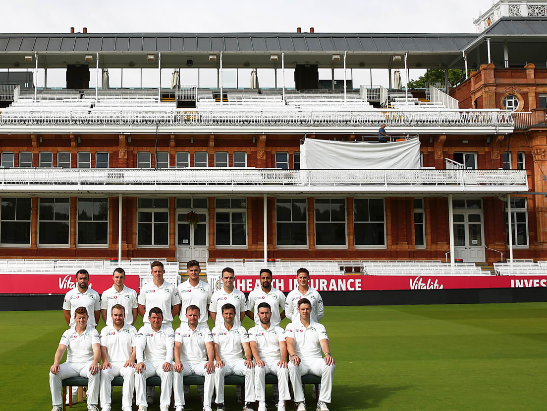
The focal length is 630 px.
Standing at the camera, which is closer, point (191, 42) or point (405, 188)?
point (405, 188)

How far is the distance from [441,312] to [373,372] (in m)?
8.49

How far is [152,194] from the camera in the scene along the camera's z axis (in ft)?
84.5

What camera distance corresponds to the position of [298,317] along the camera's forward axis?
24.4 ft

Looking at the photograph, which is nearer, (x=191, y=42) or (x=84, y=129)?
(x=84, y=129)

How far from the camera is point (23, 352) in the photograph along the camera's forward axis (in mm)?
10151

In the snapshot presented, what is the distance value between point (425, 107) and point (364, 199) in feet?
19.2

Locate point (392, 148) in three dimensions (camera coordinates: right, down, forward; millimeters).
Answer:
(4660, -2255, 25941)

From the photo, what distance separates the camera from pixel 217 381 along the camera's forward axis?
6708 mm

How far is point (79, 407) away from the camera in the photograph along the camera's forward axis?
709 centimetres

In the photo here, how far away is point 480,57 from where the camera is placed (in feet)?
109

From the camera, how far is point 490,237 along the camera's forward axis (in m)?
28.4

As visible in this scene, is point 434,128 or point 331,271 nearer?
point 331,271

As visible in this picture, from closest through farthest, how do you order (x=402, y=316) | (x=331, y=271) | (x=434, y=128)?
1. (x=402, y=316)
2. (x=331, y=271)
3. (x=434, y=128)

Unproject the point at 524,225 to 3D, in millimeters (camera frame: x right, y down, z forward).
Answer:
(10660, 862, 28683)

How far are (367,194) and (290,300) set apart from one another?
18.7 meters

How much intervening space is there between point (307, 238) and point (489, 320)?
42.2ft

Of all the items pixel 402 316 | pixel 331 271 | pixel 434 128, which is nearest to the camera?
pixel 402 316

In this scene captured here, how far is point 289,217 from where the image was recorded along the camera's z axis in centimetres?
2746

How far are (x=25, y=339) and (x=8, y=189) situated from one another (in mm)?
13508

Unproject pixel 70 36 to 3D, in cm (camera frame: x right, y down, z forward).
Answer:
(-1018, -848, 3081)

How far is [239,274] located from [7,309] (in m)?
7.74

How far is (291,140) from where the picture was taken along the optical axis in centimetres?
2782
